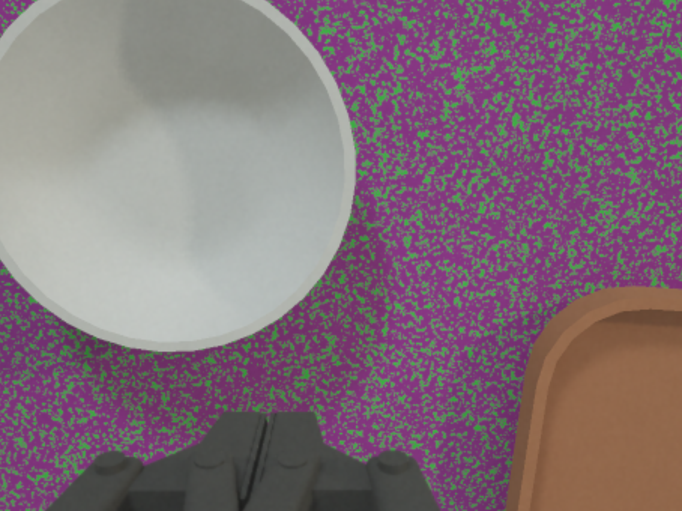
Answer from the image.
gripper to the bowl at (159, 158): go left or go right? left
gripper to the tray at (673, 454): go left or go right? right
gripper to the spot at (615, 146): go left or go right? right
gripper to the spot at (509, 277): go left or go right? right
